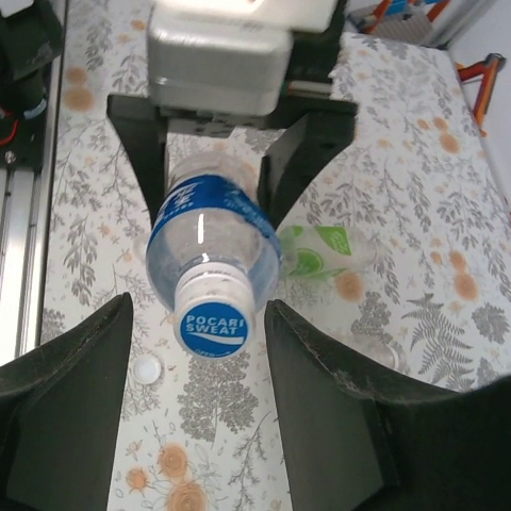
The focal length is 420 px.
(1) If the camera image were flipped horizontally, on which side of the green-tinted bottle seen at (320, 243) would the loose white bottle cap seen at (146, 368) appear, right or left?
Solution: right
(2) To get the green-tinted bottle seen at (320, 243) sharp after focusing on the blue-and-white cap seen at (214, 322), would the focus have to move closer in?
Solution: no
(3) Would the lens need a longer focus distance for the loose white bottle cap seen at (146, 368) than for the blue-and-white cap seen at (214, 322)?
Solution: yes
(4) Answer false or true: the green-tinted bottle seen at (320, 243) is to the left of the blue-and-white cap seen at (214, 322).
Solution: false
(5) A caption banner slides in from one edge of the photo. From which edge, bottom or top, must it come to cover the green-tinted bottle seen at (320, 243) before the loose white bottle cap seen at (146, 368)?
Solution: top
